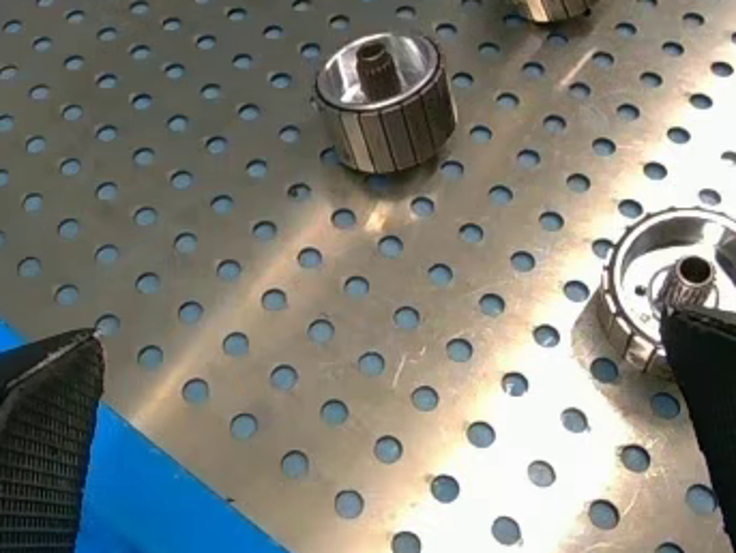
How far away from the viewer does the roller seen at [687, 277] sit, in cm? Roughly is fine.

20 cm

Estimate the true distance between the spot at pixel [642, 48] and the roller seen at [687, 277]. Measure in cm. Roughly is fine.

9 cm

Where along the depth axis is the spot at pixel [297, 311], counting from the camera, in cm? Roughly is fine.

22 cm

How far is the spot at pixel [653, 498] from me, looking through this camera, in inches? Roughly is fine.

8 in

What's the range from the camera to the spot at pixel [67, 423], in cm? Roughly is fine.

9 cm

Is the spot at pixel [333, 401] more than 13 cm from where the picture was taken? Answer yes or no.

Yes

